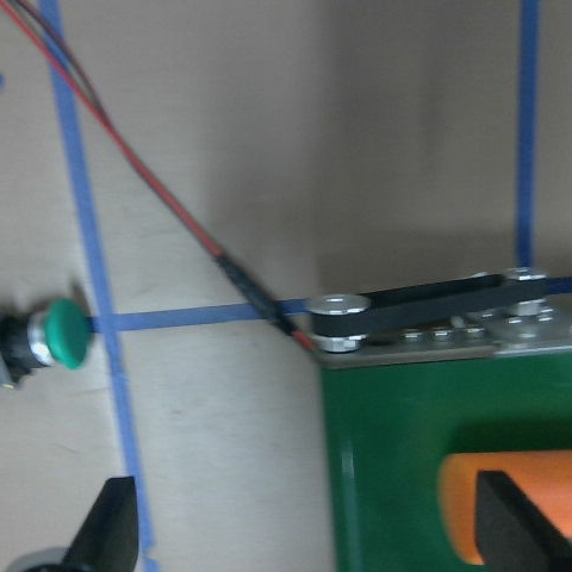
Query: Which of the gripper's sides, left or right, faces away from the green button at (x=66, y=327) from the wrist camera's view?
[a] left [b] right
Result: [b] right
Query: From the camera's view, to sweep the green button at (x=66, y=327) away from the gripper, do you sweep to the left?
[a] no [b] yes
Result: [b] yes
